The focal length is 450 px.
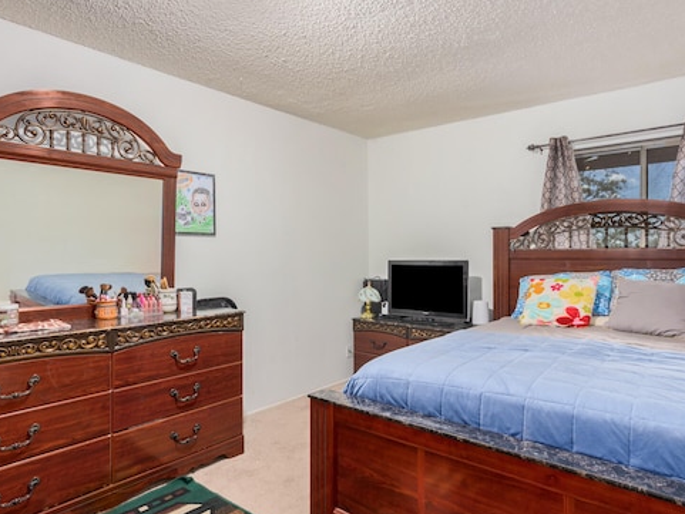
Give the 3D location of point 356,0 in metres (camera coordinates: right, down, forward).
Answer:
(0.07, -1.24, 2.17)

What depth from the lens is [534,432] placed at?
4.87ft

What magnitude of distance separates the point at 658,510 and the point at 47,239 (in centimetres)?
292

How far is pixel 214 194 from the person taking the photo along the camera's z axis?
333 cm

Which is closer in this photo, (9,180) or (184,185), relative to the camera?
(9,180)

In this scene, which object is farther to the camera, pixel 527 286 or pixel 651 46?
pixel 527 286

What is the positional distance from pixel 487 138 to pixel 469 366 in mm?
2782

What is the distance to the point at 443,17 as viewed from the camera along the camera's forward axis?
232 cm

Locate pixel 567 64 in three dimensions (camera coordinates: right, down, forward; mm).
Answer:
(1462, -1249, 2894)

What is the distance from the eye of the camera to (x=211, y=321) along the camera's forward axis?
2.72 m

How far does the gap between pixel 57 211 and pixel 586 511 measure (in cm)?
283

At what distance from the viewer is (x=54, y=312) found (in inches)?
97.1

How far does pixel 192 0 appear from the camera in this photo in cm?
217

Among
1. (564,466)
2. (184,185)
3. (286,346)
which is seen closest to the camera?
(564,466)

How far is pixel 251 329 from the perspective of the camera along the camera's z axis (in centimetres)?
361

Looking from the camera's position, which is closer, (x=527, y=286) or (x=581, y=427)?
(x=581, y=427)

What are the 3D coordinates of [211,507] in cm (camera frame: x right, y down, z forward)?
(-65, 125, 223)

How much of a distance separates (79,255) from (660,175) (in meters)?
3.97

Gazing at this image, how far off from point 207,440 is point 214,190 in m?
1.73

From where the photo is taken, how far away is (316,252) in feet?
13.9

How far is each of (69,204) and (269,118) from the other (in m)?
1.77

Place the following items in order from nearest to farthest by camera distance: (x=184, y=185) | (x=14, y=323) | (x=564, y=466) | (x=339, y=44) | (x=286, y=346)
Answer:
(x=564, y=466) < (x=14, y=323) < (x=339, y=44) < (x=184, y=185) < (x=286, y=346)

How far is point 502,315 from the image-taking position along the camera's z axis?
11.8 feet
